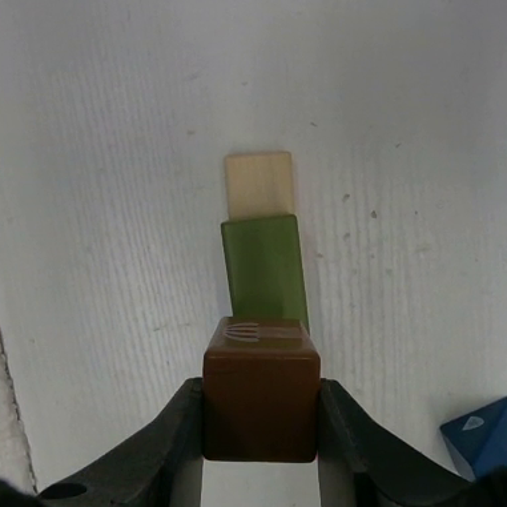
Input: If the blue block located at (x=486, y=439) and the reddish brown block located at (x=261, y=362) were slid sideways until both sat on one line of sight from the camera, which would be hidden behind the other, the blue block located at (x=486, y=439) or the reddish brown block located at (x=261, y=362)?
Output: the blue block
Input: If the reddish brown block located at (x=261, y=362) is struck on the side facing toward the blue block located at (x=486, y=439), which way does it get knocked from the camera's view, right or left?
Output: left
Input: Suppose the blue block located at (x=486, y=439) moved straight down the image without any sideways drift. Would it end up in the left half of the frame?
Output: no
